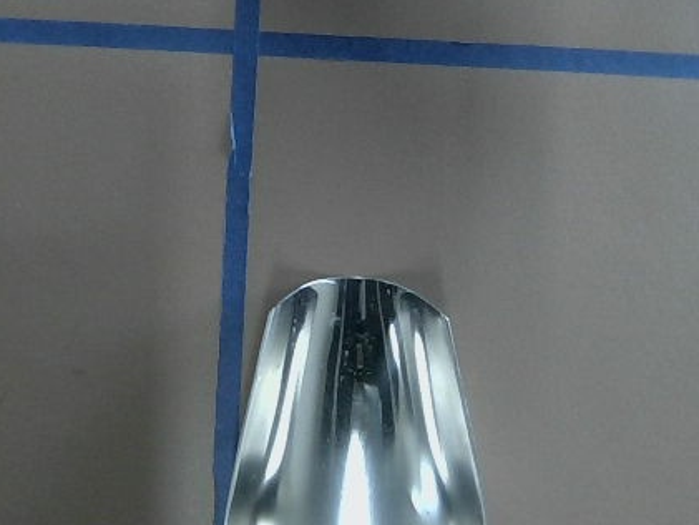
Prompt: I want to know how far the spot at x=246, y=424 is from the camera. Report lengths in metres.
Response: 0.307 m.

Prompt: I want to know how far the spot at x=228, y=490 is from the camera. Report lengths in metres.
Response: 0.315 m.

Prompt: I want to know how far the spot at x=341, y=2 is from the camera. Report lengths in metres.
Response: 0.314 m.

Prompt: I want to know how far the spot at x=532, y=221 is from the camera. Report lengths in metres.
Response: 0.325 m.

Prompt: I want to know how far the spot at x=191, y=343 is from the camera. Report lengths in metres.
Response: 0.315 m.

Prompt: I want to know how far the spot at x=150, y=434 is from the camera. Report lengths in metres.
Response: 0.315 m.

